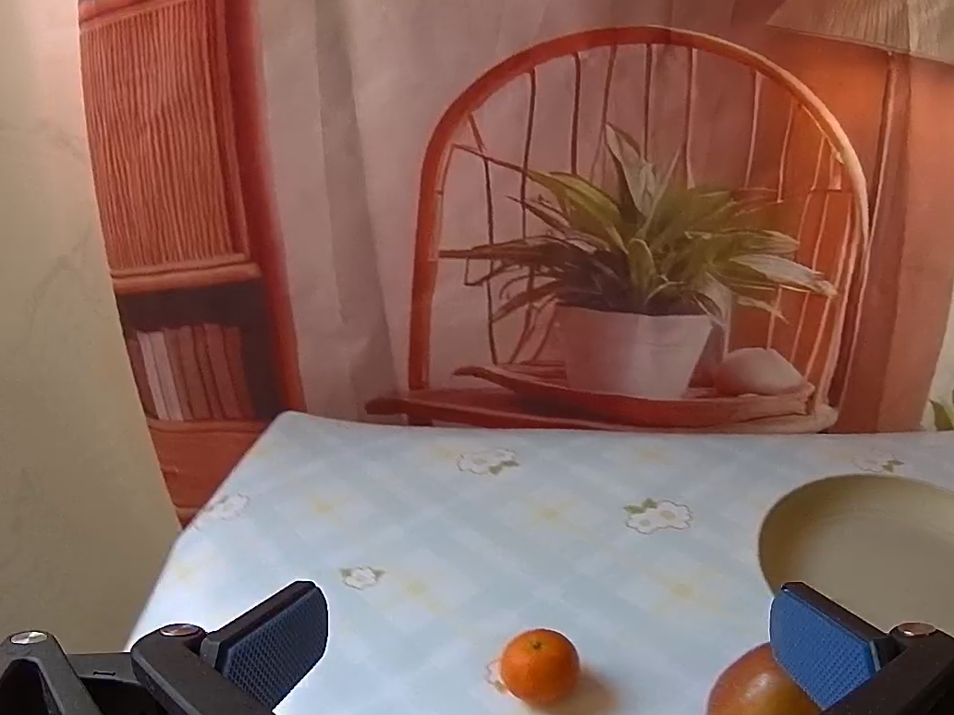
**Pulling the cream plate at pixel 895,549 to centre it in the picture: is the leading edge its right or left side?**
Left.

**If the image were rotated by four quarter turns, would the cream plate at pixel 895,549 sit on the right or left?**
Right.

